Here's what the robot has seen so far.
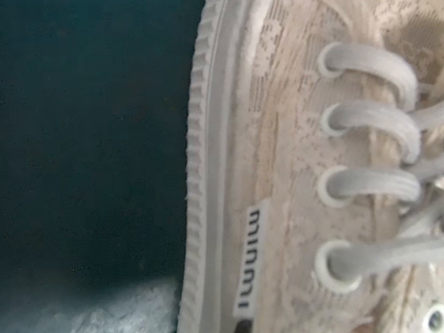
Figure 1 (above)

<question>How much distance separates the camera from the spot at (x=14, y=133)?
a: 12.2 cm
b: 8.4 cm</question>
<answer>a</answer>
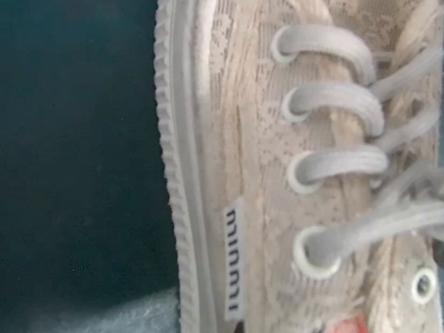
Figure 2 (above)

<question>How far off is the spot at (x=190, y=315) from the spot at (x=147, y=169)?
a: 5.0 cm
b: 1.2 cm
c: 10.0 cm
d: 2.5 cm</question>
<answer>a</answer>
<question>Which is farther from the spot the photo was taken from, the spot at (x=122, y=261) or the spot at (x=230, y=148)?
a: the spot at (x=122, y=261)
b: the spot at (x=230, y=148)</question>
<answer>a</answer>
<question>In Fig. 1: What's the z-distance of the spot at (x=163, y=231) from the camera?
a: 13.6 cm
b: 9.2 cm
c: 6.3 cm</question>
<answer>a</answer>
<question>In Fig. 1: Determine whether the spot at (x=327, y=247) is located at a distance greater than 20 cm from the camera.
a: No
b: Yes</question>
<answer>a</answer>
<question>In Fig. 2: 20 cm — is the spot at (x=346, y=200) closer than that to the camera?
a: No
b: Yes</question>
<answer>b</answer>
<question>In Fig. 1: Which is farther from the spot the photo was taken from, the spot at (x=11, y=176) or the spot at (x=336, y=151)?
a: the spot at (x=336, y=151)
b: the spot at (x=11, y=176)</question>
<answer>b</answer>
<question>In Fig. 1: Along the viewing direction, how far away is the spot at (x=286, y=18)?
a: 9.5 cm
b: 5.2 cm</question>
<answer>a</answer>
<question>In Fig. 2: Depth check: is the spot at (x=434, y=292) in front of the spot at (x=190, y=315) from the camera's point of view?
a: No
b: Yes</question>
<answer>b</answer>
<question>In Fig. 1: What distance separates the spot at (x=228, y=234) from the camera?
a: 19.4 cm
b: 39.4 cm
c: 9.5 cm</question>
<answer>c</answer>
